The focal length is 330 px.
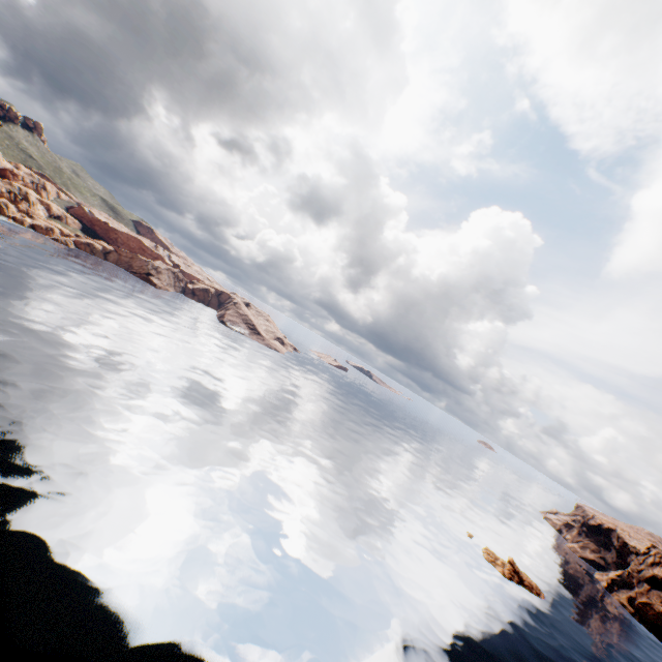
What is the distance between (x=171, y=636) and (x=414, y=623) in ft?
77.8

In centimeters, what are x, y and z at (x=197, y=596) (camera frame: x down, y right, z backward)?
(1815, -916, -2264)

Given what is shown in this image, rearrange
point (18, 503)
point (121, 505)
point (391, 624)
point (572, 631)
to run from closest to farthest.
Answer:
1. point (18, 503)
2. point (121, 505)
3. point (391, 624)
4. point (572, 631)

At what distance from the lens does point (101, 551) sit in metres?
21.9

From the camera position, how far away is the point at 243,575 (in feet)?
86.3

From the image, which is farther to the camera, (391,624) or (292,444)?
(292,444)

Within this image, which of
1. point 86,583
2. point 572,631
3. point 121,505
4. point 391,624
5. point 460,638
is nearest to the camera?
point 86,583

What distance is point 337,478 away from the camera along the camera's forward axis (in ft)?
176

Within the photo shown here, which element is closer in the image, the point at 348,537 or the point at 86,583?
the point at 86,583

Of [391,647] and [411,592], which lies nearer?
[391,647]

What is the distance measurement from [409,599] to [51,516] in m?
33.7

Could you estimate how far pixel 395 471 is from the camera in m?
74.6

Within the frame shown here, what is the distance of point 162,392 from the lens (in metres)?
47.8

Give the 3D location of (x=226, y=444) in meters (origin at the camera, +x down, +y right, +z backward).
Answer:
(15.07, -13.97, -44.03)

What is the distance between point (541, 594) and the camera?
5466 cm

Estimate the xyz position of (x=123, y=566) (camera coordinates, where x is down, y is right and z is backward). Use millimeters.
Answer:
(15507, -13667, -21812)

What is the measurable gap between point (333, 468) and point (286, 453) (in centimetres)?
1001

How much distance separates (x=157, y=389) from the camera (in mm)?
47875

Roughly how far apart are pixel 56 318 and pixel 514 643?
75.4m

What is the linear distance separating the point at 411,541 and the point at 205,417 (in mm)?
34442

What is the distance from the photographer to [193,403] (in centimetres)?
4994

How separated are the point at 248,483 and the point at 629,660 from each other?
64.7 meters

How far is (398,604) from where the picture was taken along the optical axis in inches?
1307
